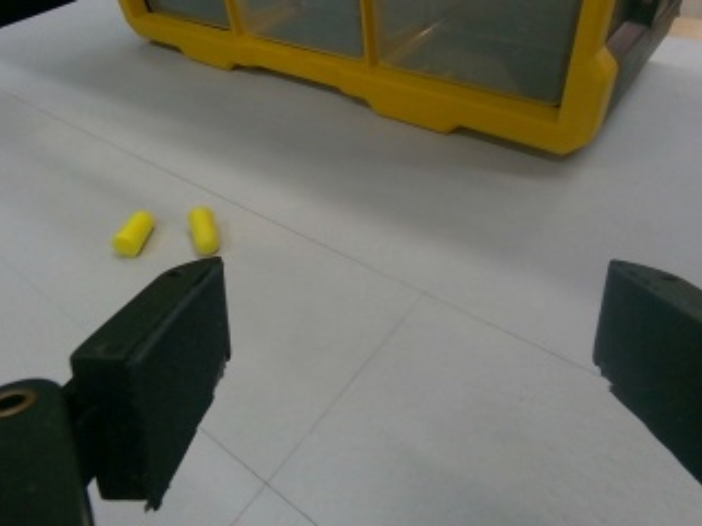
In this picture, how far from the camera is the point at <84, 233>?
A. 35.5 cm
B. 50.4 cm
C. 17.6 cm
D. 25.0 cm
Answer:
D. 25.0 cm
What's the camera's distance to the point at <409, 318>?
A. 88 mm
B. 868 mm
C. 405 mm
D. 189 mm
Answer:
D. 189 mm
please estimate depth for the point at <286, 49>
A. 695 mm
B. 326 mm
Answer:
B. 326 mm
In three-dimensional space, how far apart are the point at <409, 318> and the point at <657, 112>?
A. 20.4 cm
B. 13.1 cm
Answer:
A. 20.4 cm
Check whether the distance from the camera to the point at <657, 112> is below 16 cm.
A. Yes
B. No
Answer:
B. No
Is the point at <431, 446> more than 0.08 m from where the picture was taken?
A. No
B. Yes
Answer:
B. Yes
